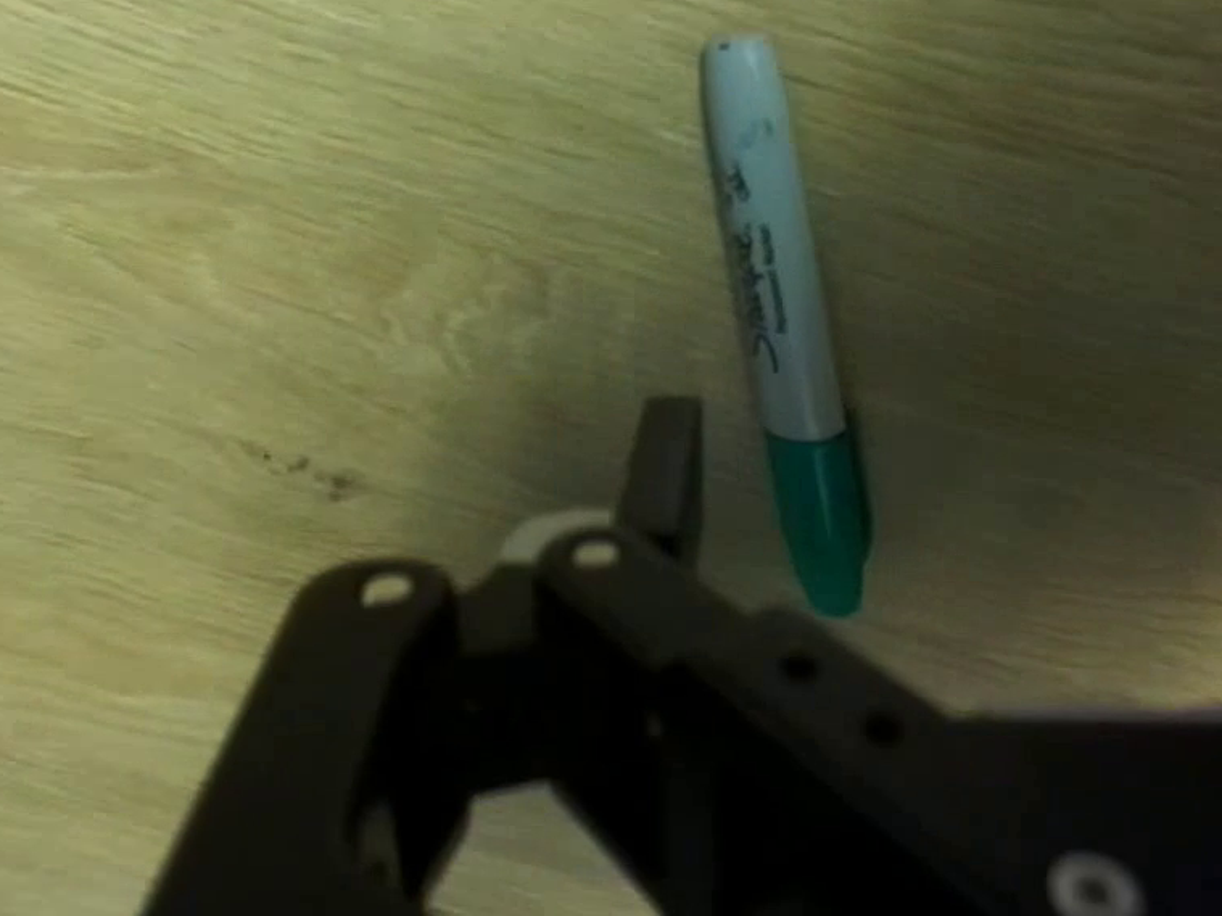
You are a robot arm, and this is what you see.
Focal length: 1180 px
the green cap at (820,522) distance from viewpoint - 27.0 cm.
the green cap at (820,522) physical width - 2.0 cm.
